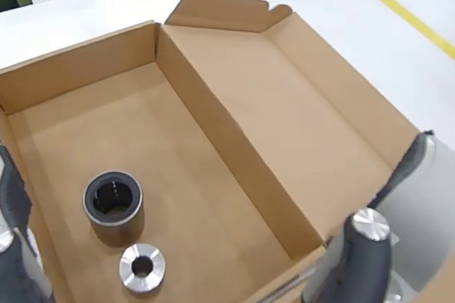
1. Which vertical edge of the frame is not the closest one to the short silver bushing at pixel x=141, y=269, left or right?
right
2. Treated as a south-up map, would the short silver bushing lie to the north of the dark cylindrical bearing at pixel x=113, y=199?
yes
